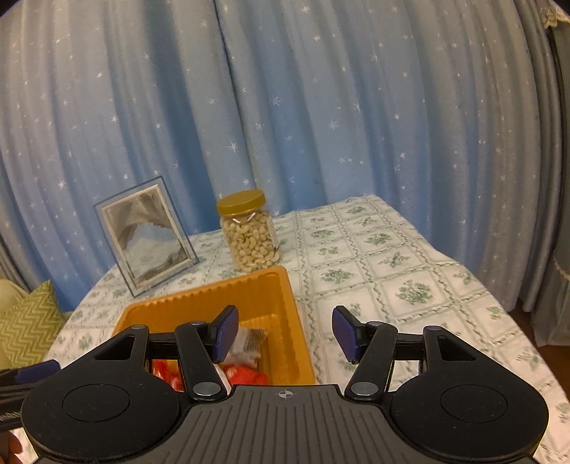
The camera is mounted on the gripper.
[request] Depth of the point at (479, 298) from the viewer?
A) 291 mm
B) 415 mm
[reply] A
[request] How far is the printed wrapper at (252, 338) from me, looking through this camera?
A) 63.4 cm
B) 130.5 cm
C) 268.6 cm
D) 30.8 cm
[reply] D
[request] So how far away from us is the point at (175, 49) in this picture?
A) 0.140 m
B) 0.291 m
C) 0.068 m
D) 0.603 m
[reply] D
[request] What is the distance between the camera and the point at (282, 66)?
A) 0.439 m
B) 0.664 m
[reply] B
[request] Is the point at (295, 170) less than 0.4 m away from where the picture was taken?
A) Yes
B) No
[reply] B
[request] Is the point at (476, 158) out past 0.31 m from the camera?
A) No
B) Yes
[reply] B
